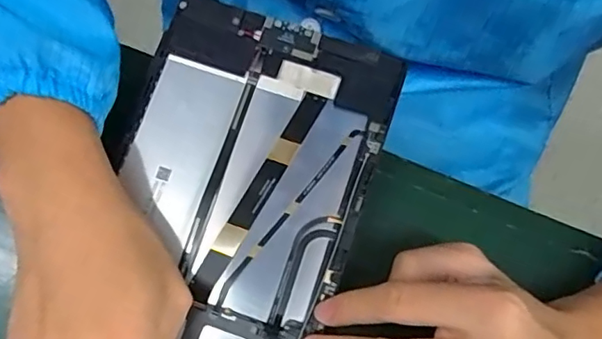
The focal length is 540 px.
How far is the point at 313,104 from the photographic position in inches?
13.35

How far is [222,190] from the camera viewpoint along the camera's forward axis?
1.045ft

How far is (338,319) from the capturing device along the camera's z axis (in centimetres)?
28.4

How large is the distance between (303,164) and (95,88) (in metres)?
0.127

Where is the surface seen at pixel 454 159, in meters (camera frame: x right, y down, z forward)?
(0.142, -0.008, 0.520)

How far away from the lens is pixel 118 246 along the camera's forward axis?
0.254 meters

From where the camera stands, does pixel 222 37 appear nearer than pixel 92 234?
No

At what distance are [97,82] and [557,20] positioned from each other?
0.252 meters

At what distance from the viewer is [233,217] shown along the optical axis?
315 mm

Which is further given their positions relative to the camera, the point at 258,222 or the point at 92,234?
the point at 258,222

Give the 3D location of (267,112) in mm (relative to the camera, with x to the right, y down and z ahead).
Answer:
(-22, -34, 336)

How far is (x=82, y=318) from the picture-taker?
0.232 m

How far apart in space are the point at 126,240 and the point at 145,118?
10.0 cm

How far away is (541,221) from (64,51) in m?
0.300

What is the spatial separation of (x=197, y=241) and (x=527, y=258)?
205 mm

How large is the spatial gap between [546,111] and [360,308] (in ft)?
1.148

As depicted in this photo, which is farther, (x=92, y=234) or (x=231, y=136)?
(x=231, y=136)

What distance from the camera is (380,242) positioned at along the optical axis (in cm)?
34.3

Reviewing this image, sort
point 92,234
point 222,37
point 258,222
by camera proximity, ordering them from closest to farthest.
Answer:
point 92,234
point 258,222
point 222,37

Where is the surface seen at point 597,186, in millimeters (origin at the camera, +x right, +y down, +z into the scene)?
(652, 42, 1252)

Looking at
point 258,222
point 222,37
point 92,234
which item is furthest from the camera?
point 222,37

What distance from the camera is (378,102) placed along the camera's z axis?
13.39 inches

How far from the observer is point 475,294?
0.252m
